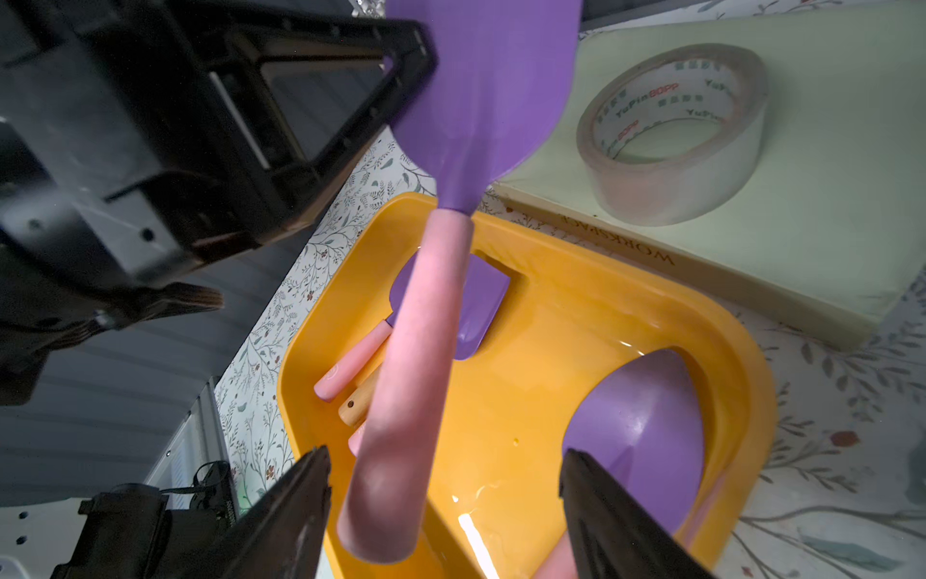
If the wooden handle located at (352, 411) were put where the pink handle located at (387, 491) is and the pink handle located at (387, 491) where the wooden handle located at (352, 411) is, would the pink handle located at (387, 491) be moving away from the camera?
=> yes
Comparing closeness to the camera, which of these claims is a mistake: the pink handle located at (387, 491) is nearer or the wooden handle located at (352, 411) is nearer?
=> the wooden handle is nearer
